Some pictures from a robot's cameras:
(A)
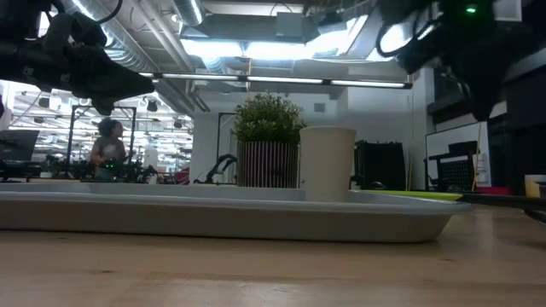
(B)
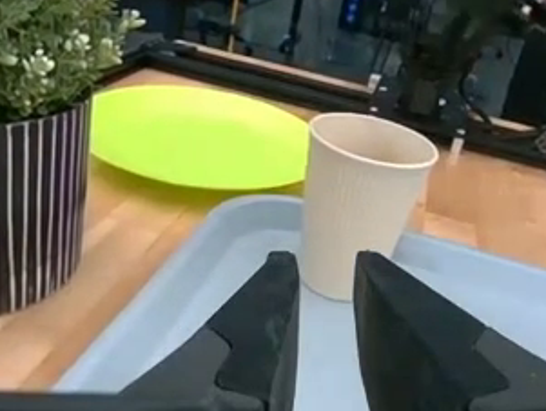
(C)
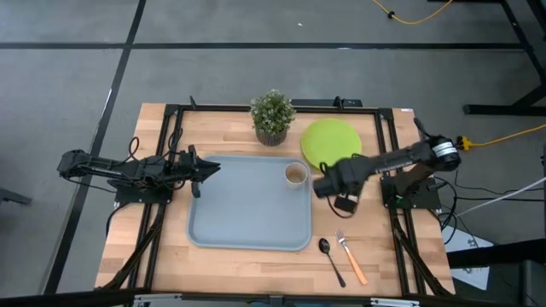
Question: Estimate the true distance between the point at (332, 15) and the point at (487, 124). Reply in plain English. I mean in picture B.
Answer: The point at (487, 124) lies at a distance from the point at (332, 15) of about 2.870 m.

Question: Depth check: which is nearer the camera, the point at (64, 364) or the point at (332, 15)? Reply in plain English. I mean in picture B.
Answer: The point at (64, 364) and the point at (332, 15) differ in depth, and the closer of them is the point at (64, 364).

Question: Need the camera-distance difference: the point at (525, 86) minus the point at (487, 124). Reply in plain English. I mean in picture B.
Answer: With the point at (487, 124) set to zero depth, the point at (525, 86) sits at 0.341 m.

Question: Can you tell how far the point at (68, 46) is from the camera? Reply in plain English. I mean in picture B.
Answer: The distance between the lens and the point at (68, 46) is 0.280 m.

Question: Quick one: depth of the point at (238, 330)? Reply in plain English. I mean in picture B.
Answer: Along the camera's viewing axis, the point at (238, 330) is 0.075 m out.

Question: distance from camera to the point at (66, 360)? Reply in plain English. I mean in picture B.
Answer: Along the camera's viewing axis, the point at (66, 360) is 0.315 m out.

